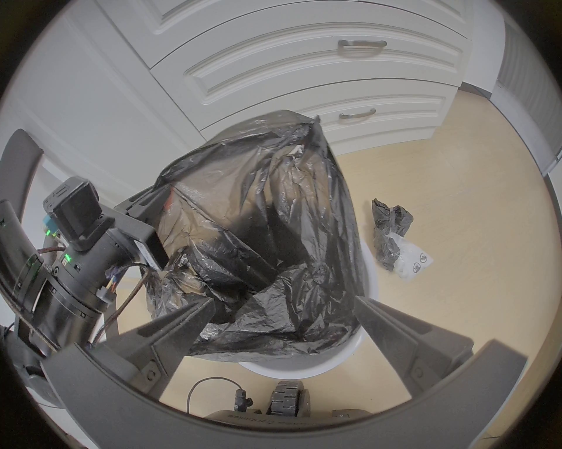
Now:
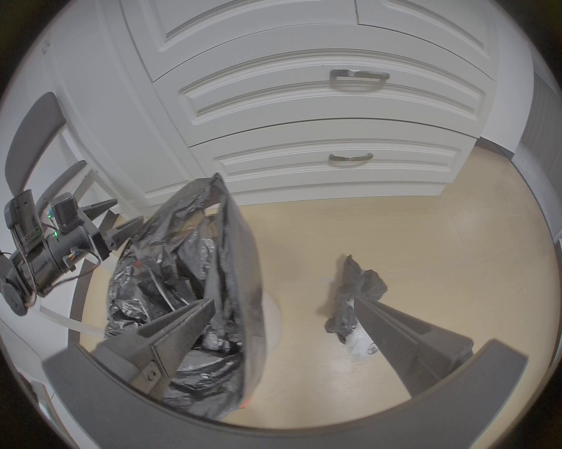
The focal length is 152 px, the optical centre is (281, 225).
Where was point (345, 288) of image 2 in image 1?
[381, 225]
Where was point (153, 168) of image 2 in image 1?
[158, 165]
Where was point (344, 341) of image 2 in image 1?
[392, 267]
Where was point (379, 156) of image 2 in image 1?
[380, 110]
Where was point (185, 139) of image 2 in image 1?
[194, 124]
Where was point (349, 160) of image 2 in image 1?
[355, 116]
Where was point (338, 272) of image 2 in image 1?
[367, 216]
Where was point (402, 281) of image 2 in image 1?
[419, 213]
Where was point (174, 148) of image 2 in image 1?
[182, 137]
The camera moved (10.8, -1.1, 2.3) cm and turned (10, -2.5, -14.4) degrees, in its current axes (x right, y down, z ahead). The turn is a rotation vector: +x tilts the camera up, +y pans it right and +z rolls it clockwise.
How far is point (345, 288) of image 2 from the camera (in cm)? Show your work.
Same point in image 1: (381, 225)
Lens distortion: too large to triangulate
Depth ≈ 27.8 cm
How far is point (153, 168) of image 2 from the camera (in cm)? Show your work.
Same point in image 1: (158, 165)
Lens distortion: too large to triangulate
Depth ≈ 37.5 cm
